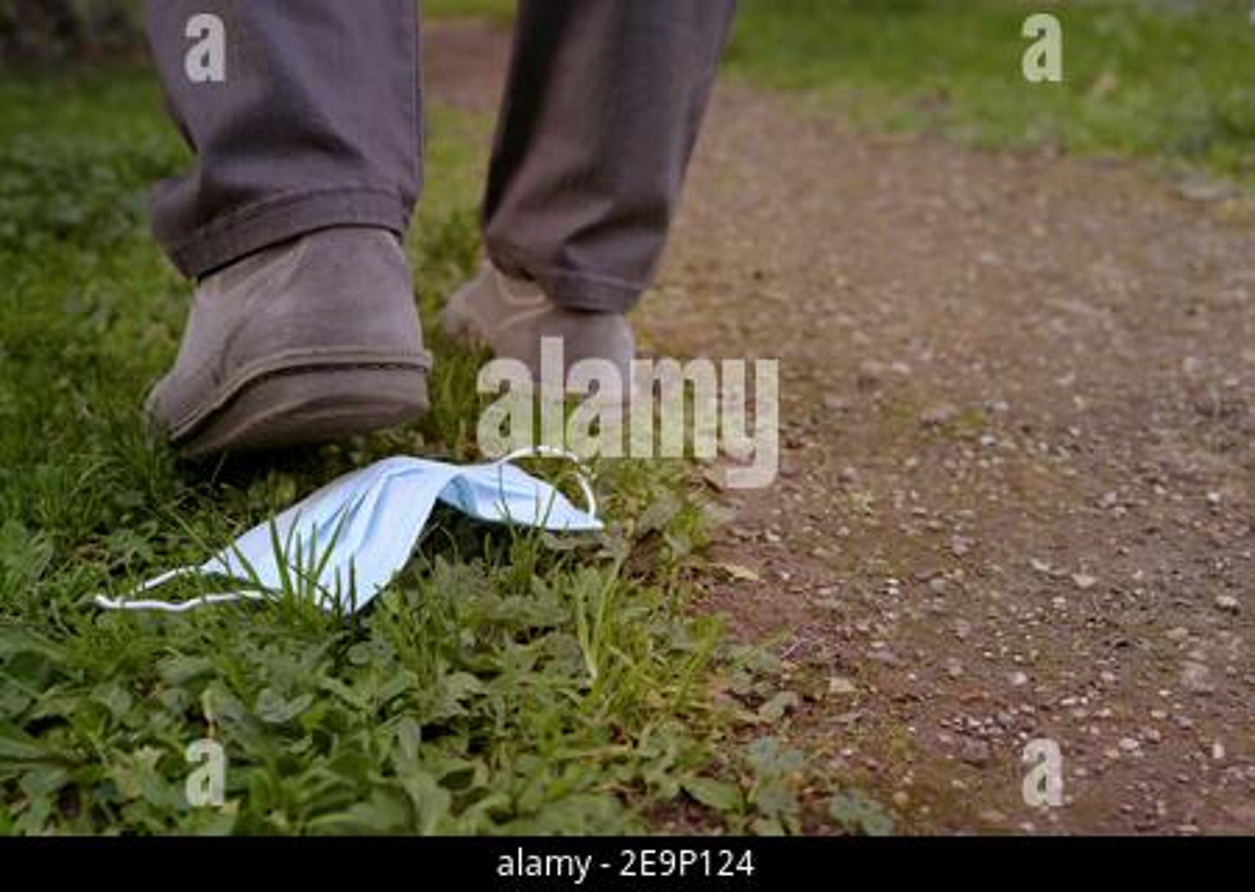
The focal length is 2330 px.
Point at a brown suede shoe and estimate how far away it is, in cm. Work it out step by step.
Pixel: (297, 349)
Opposite edges: (151, 422), (411, 291)
Apparent size = sqrt((411 - 151)^2 + (422 - 291)^2) = 291 px
Actual size ≈ 12.7 cm
Depth = focal length * actual size / apparent size = 2330 * 12.7 / 291 = 101.7 cm
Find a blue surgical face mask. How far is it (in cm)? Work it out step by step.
Pixel: (369, 533)
Opposite edges: (101, 606), (581, 478)
Apparent size = sqrt((581 - 101)^2 + (606 - 478)^2) = 497 px
Actual size ≈ 21.7 cm
Depth = focal length * actual size / apparent size = 2330 * 21.7 / 497 = 101.7 cm
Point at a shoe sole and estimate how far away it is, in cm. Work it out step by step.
Pixel: (308, 408)
Opposite edges: (174, 439), (425, 386)
Apparent size = sqrt((425 - 174)^2 + (439 - 386)^2) = 257 px
Actual size ≈ 11.2 cm
Depth = focal length * actual size / apparent size = 2330 * 11.2 / 257 = 101.5 cm
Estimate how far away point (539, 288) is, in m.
1.248
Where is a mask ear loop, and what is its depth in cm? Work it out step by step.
Pixel: (177, 606)
Opposite edges: (96, 600), (266, 595)
Apparent size = sqrt((266 - 96)^2 + (600 - 595)^2) = 170 px
Actual size ≈ 7.1 cm
Depth = focal length * actual size / apparent size = 2330 * 7.1 / 170 = 97.3 cm
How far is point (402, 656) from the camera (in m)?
0.949
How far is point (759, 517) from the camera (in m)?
1.127
